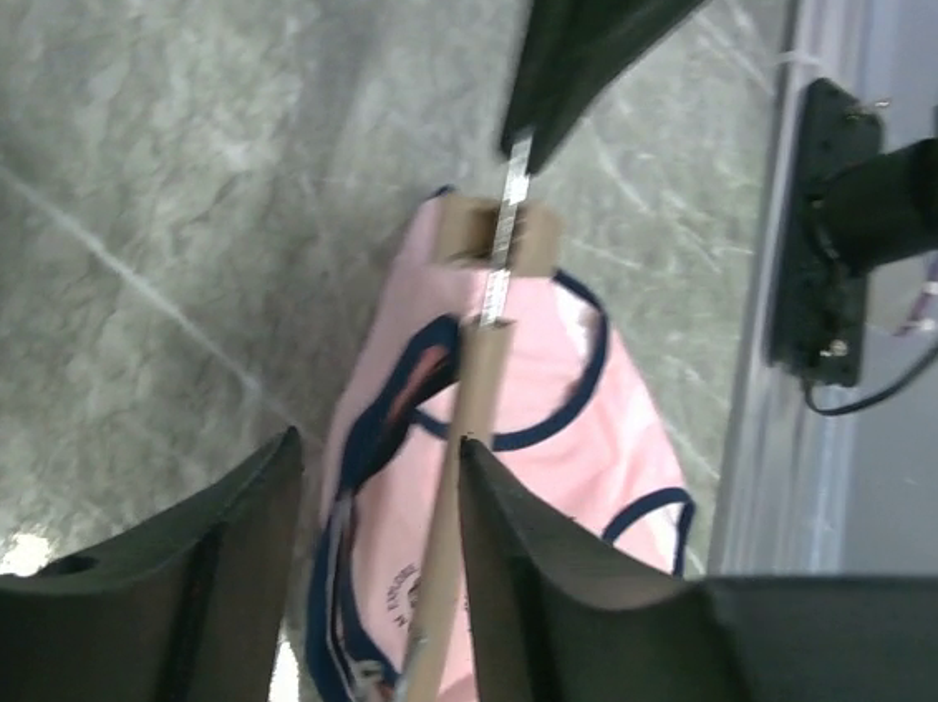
How far is the fingertip position from the underwear? Reply in plain English.

The straight-line distance between the gripper tips and the underwear is 19.4 cm.

